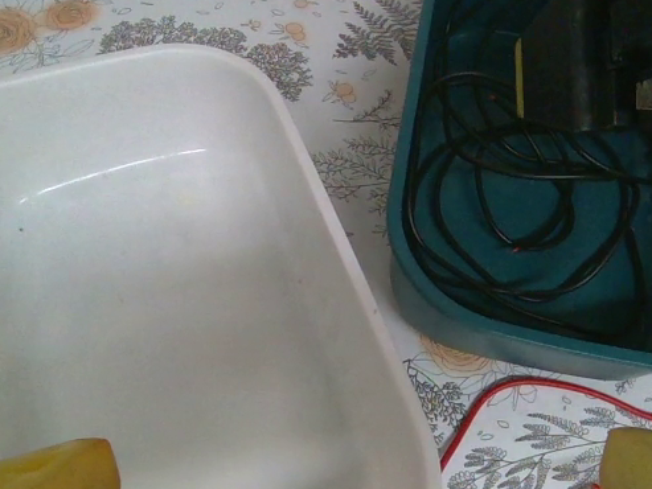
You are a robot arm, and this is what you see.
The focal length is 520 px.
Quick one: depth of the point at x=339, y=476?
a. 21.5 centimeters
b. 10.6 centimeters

a. 21.5 centimeters

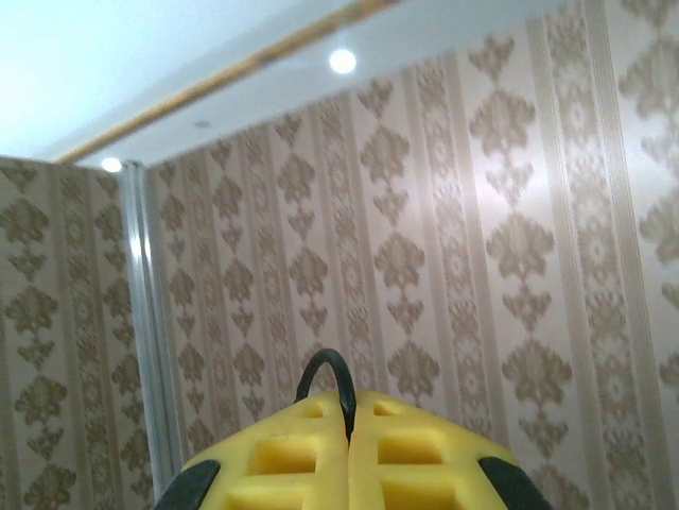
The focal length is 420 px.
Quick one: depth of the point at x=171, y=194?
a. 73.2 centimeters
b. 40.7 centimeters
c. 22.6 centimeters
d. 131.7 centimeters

a. 73.2 centimeters

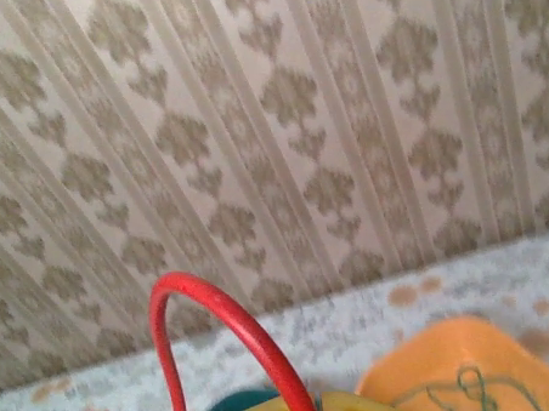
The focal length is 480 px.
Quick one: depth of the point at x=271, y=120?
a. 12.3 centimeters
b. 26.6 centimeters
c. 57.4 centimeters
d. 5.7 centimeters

c. 57.4 centimeters

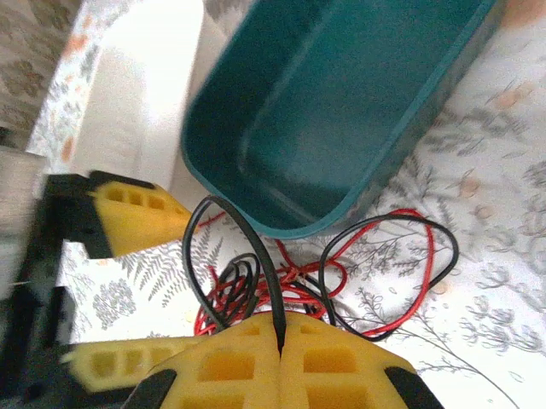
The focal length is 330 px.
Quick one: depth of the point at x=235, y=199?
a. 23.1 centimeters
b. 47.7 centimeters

a. 23.1 centimeters

